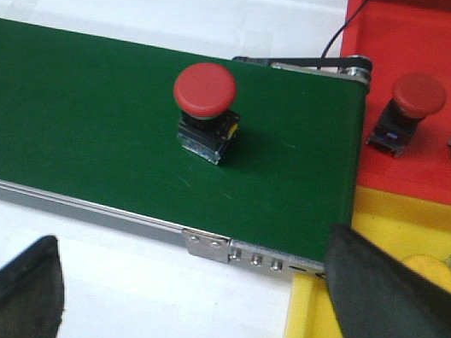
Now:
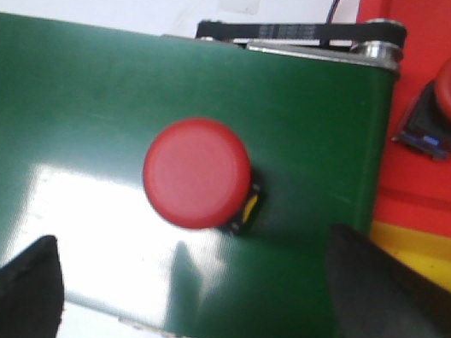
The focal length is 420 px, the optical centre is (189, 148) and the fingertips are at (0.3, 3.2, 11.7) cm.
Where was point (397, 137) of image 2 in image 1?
[370, 139]
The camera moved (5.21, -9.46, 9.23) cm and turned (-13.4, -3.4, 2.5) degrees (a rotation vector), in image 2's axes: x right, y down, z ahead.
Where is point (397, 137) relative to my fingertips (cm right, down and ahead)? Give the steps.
In image 1: (370, 139)
Lens distortion: small
With the camera's turn undone = (370, 139) rotated by (13.4, 3.4, -2.5) degrees = (405, 27)
Disparity in y = 27 - 137 = -110 px
Pixels from centre = 27 - 148 = -121 px
Depth = (focal length * move down - pixels from centre * move ahead) / disparity = (420 * (-9.46) - (-121) * 9.23) / (-110) = (-3973.2 - (-1116.83)) / (-110) = -2856.37 / (-110) = 26.0 cm
Right of the camera = (x - centre x) * depth / focal length = (397 - 189) * 26.0 / 420 = 12.9 cm
Down from the camera = (y - centre y) * depth / focal length = (137 - 148) * 26.0 / 420 = -0.7 cm
From the fingertips = (right, down, depth) - fingertips = (12.9, -0.7, 26.0) - (0.3, 3.2, 11.7) = (12.6, -3.9, 14.3) cm
Between the fingers? no
